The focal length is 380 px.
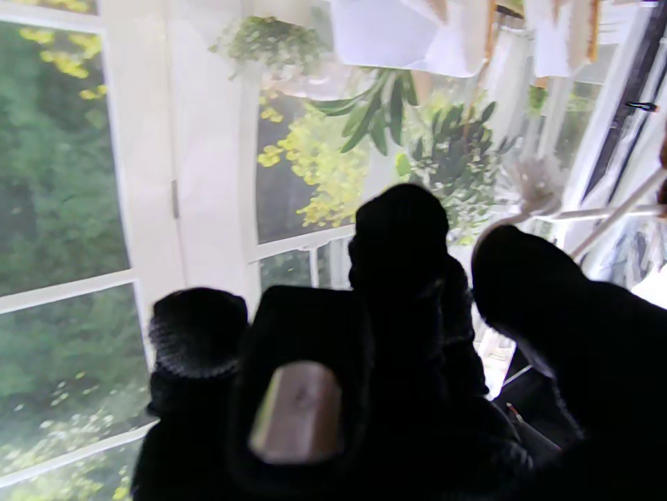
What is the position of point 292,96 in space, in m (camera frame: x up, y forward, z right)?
(0.168, 0.414, -0.043)

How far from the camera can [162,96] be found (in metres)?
0.338

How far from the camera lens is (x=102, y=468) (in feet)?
1.393

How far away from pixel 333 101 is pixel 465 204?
0.417 m

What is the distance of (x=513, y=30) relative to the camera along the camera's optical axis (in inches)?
23.16

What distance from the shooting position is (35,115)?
28.9cm

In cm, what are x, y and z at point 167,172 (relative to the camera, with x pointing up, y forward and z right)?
(7.5, 36.9, -15.7)

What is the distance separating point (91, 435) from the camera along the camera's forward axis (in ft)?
1.335

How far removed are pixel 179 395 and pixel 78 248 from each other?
32.7cm

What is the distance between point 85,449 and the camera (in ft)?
1.335

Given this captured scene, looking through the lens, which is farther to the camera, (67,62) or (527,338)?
(67,62)

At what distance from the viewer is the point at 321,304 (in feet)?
0.211

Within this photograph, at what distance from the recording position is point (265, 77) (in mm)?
387

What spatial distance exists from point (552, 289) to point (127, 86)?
0.355m

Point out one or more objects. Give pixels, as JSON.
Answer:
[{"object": "cord", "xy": [615, 209]}]

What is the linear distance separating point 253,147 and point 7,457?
373mm

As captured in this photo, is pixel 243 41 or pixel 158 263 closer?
pixel 243 41

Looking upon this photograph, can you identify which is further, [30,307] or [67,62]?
[30,307]
